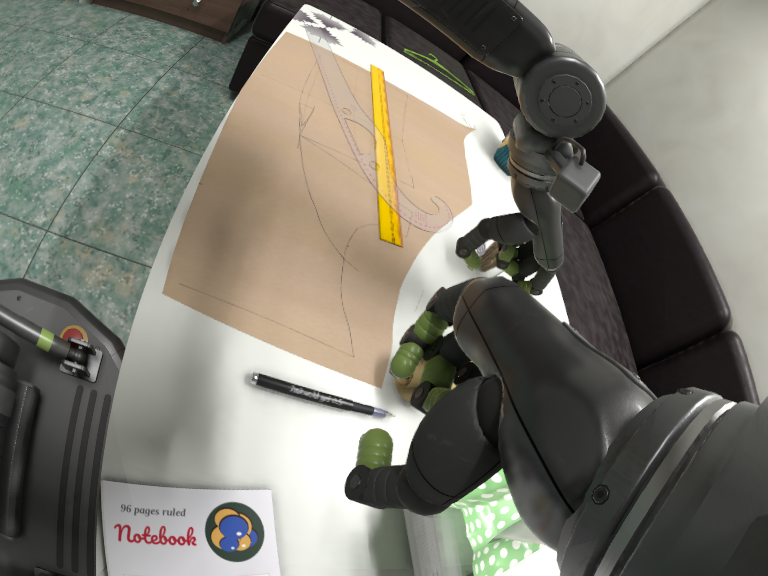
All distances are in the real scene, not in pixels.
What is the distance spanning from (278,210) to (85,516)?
0.469 m

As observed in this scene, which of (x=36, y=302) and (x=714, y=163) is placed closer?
(x=36, y=302)

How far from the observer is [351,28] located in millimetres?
760

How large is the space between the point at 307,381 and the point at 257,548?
0.487 ft

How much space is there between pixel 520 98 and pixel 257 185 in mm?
276

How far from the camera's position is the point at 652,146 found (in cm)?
139.8

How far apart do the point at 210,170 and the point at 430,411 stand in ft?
1.124

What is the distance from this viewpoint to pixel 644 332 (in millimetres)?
1092

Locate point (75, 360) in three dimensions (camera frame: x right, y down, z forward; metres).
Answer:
(-0.399, 0.094, 0.336)

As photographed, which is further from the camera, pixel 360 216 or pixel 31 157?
pixel 31 157

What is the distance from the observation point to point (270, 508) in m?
0.222

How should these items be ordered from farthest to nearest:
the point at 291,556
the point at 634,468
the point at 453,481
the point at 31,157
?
the point at 31,157 → the point at 291,556 → the point at 453,481 → the point at 634,468

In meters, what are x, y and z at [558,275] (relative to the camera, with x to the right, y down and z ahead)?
(0.485, -0.035, 0.916)

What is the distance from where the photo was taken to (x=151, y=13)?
40.19 inches

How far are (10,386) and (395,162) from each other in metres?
0.631

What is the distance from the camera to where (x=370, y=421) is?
0.316 meters

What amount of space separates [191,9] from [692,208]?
7.750 feet

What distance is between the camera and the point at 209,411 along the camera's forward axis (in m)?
0.239

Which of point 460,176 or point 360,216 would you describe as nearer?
point 360,216

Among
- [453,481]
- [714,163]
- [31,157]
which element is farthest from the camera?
[714,163]

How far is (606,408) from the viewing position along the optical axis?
0.064 meters

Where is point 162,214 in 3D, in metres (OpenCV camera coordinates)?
(-0.566, -0.188, 0.783)

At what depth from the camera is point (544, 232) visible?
306 mm
